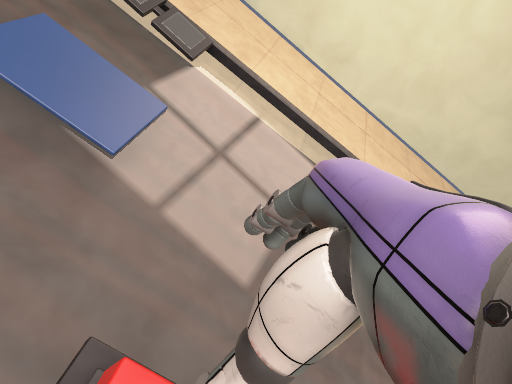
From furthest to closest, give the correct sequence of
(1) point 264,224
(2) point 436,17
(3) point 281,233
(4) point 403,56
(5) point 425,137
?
(5) point 425,137 > (4) point 403,56 > (2) point 436,17 > (3) point 281,233 > (1) point 264,224

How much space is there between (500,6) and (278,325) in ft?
12.274

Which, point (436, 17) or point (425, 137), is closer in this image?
point (436, 17)

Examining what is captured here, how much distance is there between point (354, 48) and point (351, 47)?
3.2 cm

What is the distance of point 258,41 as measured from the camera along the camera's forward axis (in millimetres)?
2872

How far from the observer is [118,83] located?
0.394m

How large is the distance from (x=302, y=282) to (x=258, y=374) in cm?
3.6

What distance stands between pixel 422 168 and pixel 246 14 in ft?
7.976

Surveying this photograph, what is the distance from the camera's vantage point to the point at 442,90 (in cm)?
326.5

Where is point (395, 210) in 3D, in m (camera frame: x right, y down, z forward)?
(0.033, 0.004, 0.076)

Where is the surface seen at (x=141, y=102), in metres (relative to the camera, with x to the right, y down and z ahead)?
(-0.142, -0.111, 0.399)

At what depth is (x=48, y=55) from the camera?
0.356 meters

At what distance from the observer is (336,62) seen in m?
3.375

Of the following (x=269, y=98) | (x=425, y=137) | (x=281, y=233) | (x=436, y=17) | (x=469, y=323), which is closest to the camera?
(x=469, y=323)

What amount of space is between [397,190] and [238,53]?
266.2cm

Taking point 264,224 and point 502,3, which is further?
point 502,3

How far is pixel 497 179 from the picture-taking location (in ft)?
12.059

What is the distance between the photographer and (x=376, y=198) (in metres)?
0.086

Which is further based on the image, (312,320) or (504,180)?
(504,180)

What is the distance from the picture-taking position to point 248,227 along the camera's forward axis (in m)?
0.212

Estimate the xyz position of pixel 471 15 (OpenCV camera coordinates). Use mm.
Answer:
(1900, -1556, 2835)

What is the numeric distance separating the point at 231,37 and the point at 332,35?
119.7cm

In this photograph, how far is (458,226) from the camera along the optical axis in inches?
2.46
